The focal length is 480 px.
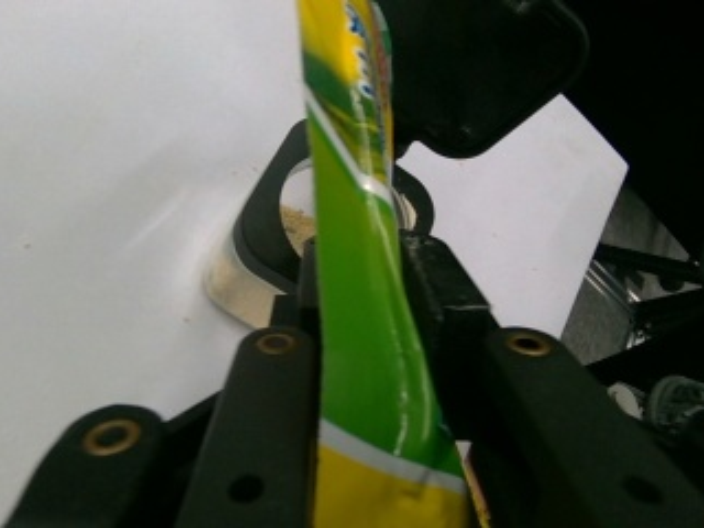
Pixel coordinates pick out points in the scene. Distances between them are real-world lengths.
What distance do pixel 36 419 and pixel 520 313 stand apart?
0.286 m

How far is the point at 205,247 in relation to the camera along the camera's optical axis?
24.6 cm

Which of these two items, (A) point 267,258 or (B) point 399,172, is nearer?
(A) point 267,258

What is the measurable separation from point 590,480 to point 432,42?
161 millimetres

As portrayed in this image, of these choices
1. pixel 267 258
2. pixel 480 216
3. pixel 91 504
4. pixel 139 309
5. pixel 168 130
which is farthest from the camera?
pixel 480 216

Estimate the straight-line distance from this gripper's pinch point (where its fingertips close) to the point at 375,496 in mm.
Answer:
56

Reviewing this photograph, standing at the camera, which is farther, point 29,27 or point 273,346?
point 29,27

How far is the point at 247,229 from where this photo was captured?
173 millimetres

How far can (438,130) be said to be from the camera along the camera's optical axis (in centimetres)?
20.6

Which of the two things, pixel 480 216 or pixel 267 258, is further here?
pixel 480 216

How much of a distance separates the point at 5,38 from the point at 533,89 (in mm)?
251

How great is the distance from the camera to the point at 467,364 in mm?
82

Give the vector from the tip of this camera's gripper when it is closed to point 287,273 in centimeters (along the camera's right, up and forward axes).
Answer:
(-2.7, -0.2, 6.1)

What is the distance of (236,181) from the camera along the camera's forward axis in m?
0.265

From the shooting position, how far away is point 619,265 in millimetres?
1414

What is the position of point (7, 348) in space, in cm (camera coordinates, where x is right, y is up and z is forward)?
(-14.7, -3.6, 19.3)

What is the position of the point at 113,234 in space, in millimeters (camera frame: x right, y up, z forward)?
(-117, 15, 226)

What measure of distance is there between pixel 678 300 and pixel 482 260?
1.336 m

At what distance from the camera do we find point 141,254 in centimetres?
23.0

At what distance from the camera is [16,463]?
0.604 ft

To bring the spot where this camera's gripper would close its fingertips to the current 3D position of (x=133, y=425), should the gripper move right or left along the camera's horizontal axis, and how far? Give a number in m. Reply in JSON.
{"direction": "left", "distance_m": 0.032}

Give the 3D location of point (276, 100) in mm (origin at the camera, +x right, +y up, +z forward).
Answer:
(-47, 101, 292)

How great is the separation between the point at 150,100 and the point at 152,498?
0.808ft

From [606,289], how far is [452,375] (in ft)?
4.978

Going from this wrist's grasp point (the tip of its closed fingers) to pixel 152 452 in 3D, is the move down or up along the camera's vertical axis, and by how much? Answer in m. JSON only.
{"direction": "down", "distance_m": 0.021}

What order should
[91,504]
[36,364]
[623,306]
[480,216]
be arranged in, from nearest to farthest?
1. [91,504]
2. [36,364]
3. [480,216]
4. [623,306]

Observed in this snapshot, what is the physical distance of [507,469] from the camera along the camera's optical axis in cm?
6.9
